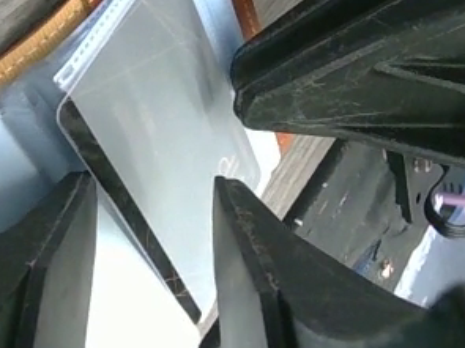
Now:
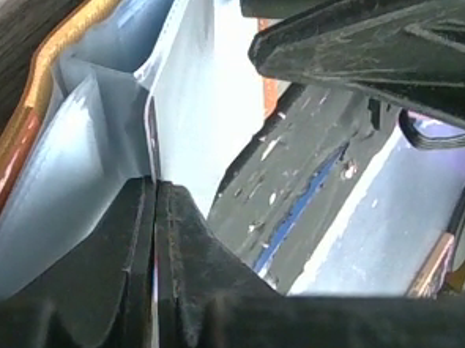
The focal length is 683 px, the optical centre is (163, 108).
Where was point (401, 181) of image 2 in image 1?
[451, 273]
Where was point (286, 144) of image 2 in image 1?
hidden
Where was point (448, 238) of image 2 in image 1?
out of view
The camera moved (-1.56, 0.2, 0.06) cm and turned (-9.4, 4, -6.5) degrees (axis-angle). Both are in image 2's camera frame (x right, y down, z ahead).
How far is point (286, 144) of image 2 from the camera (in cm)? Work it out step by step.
Same point in image 1: hidden, so can't triangulate
Depth: about 27.4 cm
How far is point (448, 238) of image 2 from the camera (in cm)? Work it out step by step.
Same point in image 1: out of view, so can't triangulate
Depth: about 70.1 cm
